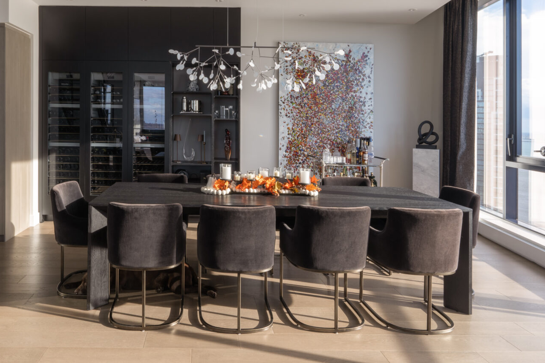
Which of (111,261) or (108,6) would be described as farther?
(108,6)

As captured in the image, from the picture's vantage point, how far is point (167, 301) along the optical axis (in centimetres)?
373

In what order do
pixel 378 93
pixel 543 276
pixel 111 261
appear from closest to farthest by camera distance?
1. pixel 111 261
2. pixel 543 276
3. pixel 378 93

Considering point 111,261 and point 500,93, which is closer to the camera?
point 111,261

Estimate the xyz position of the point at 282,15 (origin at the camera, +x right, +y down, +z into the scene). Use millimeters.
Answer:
(109, -2155, 6320)

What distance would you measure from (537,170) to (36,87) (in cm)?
563

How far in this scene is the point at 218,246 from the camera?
3.19m

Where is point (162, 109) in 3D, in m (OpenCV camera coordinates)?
(-1.41, -0.91, 6.08)

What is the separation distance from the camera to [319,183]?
5020 mm

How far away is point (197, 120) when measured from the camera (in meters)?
6.38

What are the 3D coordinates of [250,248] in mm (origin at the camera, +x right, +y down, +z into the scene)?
(-158, 409, 3207)

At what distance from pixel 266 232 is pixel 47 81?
13.4 feet

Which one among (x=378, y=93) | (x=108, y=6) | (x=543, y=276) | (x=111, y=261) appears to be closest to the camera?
(x=111, y=261)

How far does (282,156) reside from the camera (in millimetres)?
6837

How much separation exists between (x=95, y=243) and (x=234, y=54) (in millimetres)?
2667

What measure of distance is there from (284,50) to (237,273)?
3904 millimetres

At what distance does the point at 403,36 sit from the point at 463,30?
105 cm

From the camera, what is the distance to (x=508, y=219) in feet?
20.2

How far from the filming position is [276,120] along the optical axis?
6.80 m

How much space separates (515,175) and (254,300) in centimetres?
360

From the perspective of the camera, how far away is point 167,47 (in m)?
5.92

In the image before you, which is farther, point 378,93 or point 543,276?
point 378,93

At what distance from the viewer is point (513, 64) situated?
5.79 m
